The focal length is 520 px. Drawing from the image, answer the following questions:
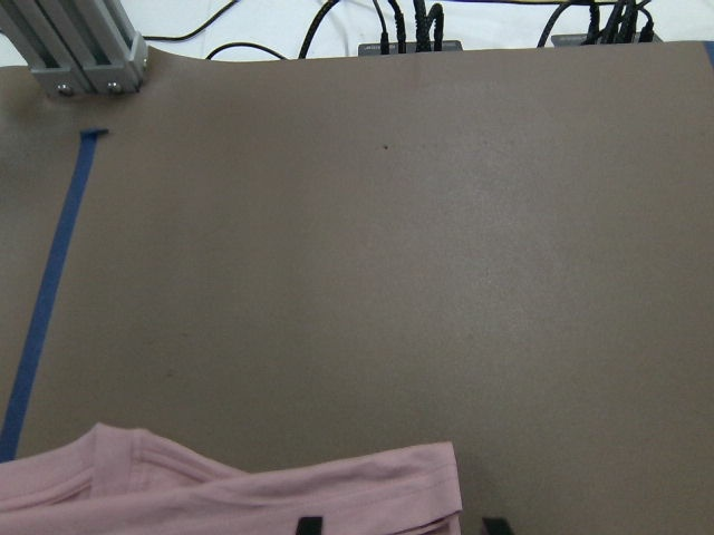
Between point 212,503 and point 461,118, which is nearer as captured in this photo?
point 212,503

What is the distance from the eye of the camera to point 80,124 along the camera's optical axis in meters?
0.330

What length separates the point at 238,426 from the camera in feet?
0.794

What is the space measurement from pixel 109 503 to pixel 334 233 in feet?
0.550

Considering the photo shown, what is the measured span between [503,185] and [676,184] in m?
0.097

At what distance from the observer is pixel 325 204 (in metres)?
0.296

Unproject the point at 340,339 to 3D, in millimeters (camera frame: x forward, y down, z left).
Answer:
(260, 37, 9)

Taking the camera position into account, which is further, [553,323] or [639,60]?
[639,60]

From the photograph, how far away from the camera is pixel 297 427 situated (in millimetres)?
241

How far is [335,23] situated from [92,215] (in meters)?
0.321

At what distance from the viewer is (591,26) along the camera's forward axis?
0.399m

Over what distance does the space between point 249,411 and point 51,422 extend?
95 millimetres

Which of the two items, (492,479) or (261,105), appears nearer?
(492,479)

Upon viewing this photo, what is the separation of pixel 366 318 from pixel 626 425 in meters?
0.130

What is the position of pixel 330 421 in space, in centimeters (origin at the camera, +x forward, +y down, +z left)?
(24.2, 7.3, 1.3)

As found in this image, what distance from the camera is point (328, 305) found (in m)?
0.268

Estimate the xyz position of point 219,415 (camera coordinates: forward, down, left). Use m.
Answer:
(0.245, 0.071, 0.066)

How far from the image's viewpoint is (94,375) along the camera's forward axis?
25.6 cm

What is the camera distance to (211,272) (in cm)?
27.8

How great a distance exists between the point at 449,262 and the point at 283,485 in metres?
0.137

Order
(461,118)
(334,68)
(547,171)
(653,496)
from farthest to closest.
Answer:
(334,68) > (461,118) > (547,171) > (653,496)

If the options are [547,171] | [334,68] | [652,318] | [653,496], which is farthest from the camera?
[334,68]

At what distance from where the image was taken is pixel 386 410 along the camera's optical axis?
0.243 meters
